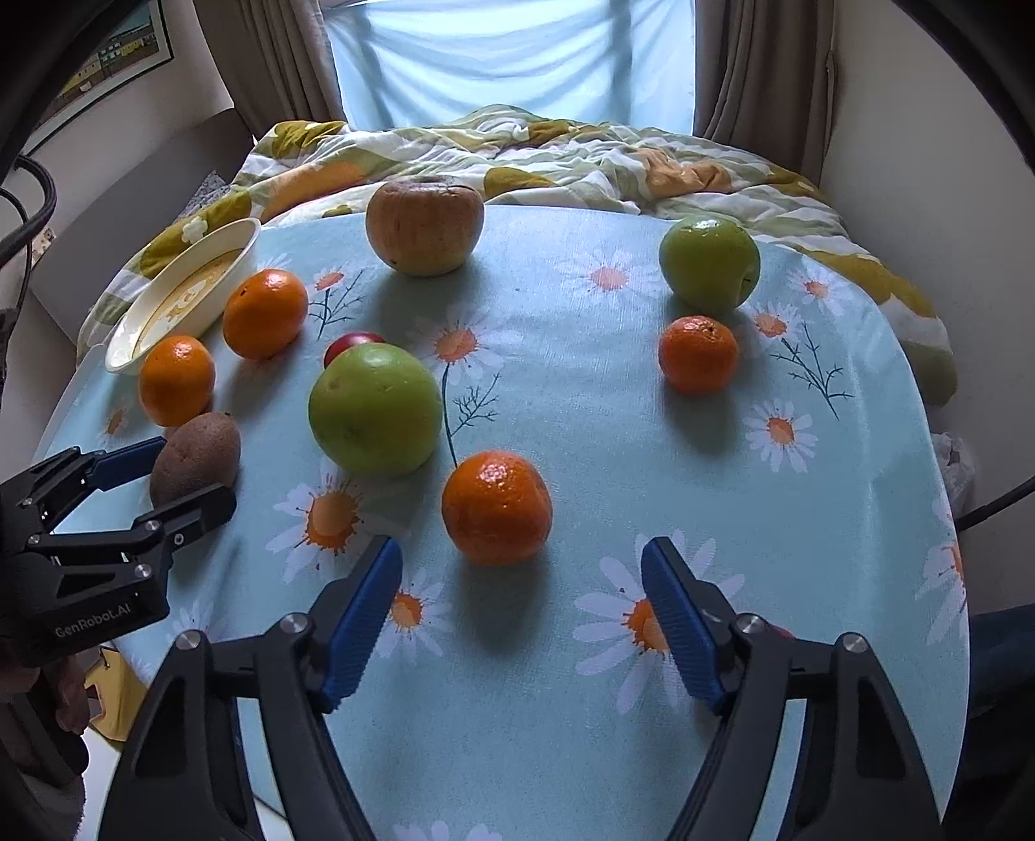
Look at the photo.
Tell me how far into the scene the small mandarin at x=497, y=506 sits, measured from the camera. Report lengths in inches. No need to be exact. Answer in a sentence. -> In this image, the depth of the small mandarin at x=497, y=506 is roughly 5 in.
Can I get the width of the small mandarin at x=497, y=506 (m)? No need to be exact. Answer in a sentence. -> The small mandarin at x=497, y=506 measures 0.03 m across.
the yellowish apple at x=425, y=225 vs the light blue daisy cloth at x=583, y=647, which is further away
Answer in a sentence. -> Measured from the camera, the farther of the yellowish apple at x=425, y=225 and the light blue daisy cloth at x=583, y=647 is the yellowish apple.
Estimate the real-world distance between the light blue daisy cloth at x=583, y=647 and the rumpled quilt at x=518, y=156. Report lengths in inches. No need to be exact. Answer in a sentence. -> The segment joining the light blue daisy cloth at x=583, y=647 and the rumpled quilt at x=518, y=156 has a length of 41 in.
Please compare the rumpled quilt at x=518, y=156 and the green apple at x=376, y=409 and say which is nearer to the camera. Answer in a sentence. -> In the comparison between the rumpled quilt at x=518, y=156 and the green apple at x=376, y=409, the closer to the camera is the green apple.
